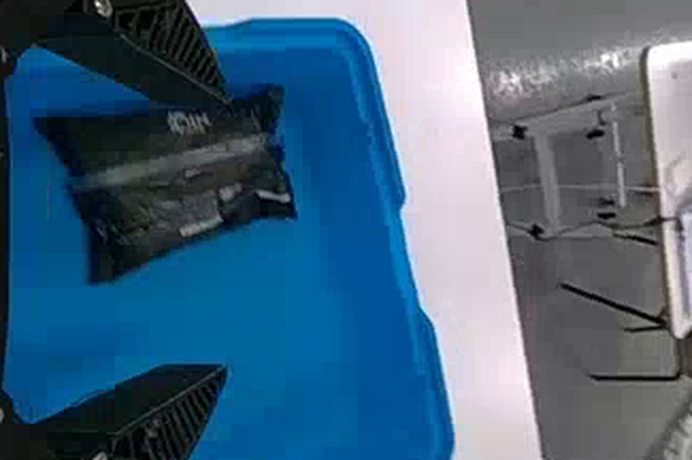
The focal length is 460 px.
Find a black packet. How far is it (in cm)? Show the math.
Location: (177, 175)
Opposite edges: (159, 111), (177, 248)
Size in pixels = √((177 − 159)² + (248 − 111)²) = 138 px
Physical size ≈ 7.8 cm
Distance = focal length × physical size / size in pixels = 460 × 7.8 / 138 = 26.0 cm
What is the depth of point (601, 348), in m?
2.207
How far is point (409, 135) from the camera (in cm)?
40.3
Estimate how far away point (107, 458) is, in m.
0.114
